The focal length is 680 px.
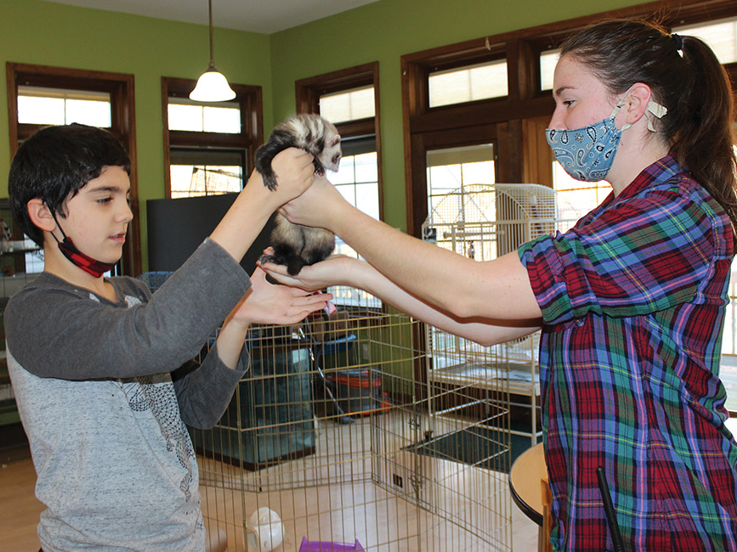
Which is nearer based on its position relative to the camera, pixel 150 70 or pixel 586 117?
pixel 586 117

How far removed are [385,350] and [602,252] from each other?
4.57 m

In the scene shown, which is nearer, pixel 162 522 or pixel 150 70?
pixel 162 522

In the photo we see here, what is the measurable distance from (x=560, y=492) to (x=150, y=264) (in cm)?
512

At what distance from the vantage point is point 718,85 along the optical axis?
1.07 metres

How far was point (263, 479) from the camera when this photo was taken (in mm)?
4216

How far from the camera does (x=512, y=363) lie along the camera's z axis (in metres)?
4.69

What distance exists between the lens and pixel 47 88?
17.9 ft

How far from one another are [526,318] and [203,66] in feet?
18.8

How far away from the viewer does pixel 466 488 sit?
12.8ft

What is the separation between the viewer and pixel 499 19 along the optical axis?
15.9 ft

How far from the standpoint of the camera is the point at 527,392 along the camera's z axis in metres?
4.21

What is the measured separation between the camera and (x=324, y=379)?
3.03m

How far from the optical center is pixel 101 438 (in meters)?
1.14

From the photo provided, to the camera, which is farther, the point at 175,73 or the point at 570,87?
the point at 175,73

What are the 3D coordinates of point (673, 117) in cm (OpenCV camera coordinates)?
(49, -25, 108)

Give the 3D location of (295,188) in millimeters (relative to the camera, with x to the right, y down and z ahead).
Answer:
(-112, -134, 1041)

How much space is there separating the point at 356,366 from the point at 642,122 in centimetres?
189

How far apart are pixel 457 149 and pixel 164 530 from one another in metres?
4.52

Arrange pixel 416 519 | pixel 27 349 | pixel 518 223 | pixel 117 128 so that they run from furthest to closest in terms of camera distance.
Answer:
pixel 117 128 → pixel 518 223 → pixel 416 519 → pixel 27 349

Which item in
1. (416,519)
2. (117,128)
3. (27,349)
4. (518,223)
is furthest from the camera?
(117,128)

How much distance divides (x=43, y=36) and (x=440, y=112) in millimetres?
3148

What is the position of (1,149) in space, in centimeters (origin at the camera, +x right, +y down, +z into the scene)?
(-276, -95, 512)
